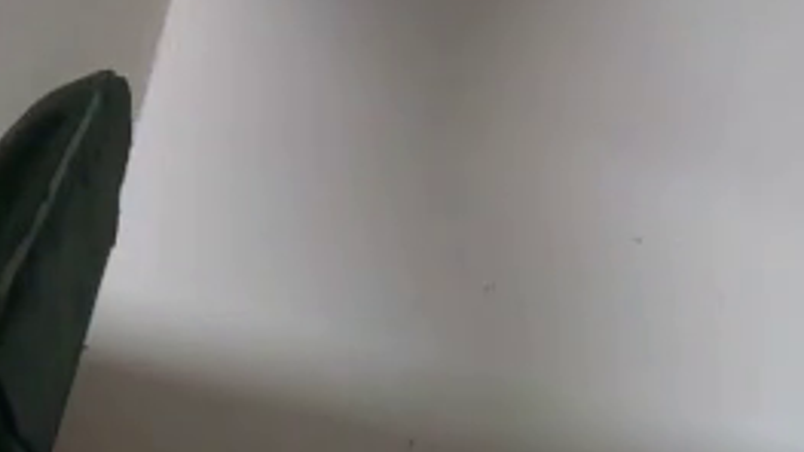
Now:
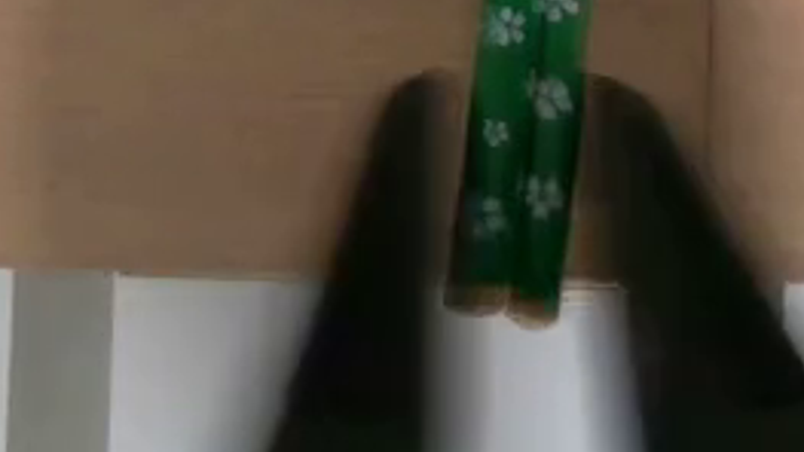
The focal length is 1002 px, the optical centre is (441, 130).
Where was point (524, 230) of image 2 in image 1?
moved
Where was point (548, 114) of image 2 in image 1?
out of view
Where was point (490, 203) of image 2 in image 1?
out of view
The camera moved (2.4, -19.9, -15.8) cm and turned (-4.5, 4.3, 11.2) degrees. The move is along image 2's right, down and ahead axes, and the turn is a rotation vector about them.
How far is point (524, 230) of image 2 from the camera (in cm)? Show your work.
In image 1: it moved, so can't triangulate
Depth ≈ 12.4 cm
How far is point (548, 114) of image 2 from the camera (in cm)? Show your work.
In image 1: out of view, so can't triangulate
Depth ≈ 12.4 cm
